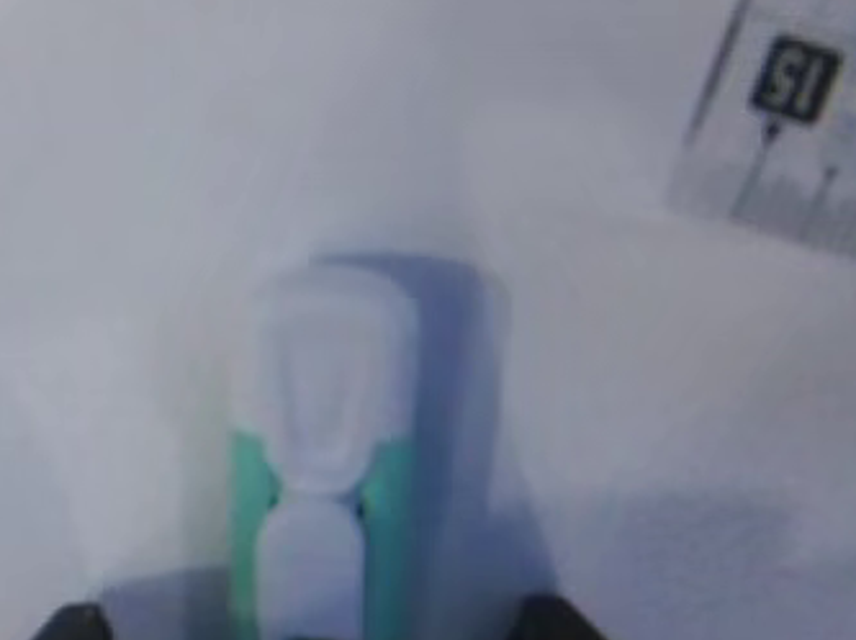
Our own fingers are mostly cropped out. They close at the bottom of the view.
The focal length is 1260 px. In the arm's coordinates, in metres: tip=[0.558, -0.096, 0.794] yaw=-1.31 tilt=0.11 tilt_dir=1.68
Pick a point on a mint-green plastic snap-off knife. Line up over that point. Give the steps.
Mint-green plastic snap-off knife: pixel (327, 368)
Where the gripper would land: (300, 638)
Offset right in the picture ≈ 0.002 m
Offset up in the picture ≈ 0.031 m
Picture right, in the arm's axes = (cos(yaw), sin(yaw)) = (cos(-1.31), sin(-1.31)) = (0.258, -0.966)
Picture up, in the arm's axes = (-sin(yaw), cos(yaw)) = (0.966, 0.258)
Move = offset right * picture right + offset up * picture up = 0.002 * (0.258, -0.966) + 0.031 * (0.966, 0.258) = (0.030, 0.006) m
Target = tip + move = (0.558, -0.096) + (0.030, 0.006) = (0.588, -0.090) m
Length of the move = sqrt(0.030^2 + 0.006^2) = 0.031 m
Lined up already (within 0.02 m)? 0.031 >= 0.02, so no
